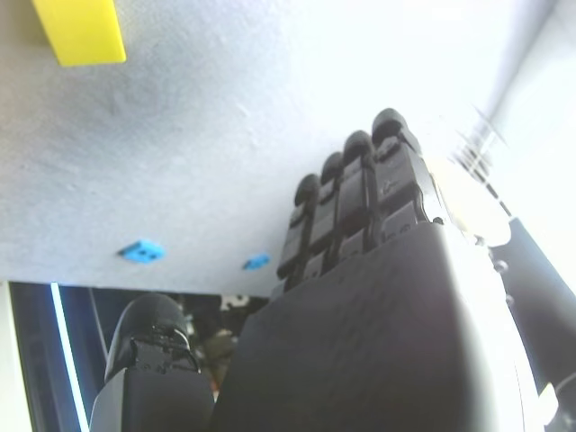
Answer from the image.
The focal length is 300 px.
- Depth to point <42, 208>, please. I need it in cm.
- about 22.1 cm
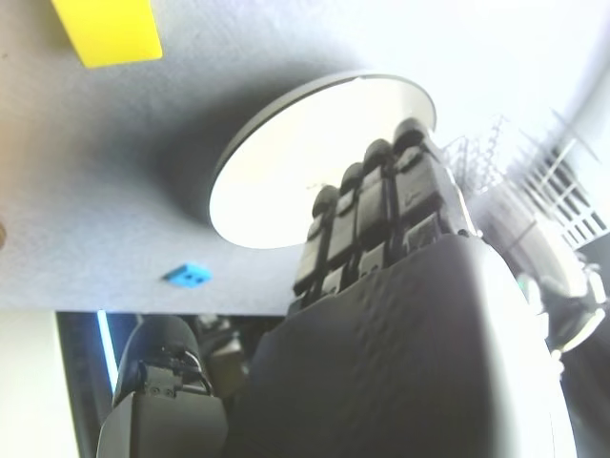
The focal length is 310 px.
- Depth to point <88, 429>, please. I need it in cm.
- about 43.1 cm
